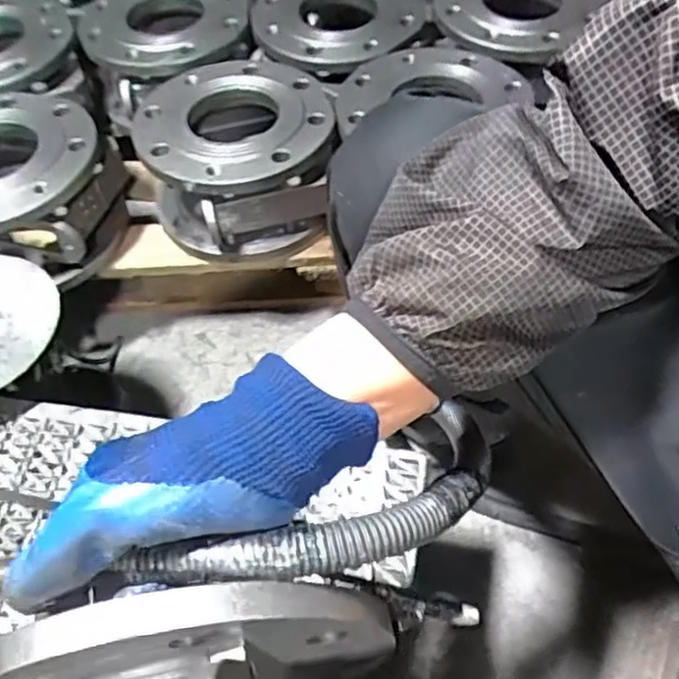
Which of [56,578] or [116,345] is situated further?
[116,345]

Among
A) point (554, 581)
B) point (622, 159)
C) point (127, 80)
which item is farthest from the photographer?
point (127, 80)

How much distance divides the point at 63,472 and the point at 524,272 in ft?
1.385

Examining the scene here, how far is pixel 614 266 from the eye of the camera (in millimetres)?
294

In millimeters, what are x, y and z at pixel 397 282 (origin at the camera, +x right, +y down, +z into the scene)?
(25, -25, 292)

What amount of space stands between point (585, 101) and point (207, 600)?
244 millimetres

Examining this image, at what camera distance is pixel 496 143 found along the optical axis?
29.0 centimetres

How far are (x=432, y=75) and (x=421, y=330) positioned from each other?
0.572 meters

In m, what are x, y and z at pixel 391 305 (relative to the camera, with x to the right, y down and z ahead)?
(0.021, -0.014, 0.280)

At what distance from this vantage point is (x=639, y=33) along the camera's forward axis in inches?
9.54

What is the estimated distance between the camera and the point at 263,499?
27.5 cm

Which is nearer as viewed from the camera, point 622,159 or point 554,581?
point 622,159

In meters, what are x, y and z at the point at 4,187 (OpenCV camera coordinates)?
(-0.314, -0.142, 0.632)

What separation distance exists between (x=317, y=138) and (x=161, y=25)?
0.304 m

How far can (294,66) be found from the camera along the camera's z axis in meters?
0.794

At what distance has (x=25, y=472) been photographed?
0.540 meters

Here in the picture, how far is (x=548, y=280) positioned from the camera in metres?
0.269

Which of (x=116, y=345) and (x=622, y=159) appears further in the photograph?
(x=116, y=345)

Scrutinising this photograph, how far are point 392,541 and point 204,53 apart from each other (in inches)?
26.16

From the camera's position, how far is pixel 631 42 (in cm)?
24.5

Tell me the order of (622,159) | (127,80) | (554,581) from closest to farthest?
(622,159)
(554,581)
(127,80)

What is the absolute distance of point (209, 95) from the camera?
2.420 feet

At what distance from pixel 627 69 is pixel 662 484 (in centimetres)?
22.7
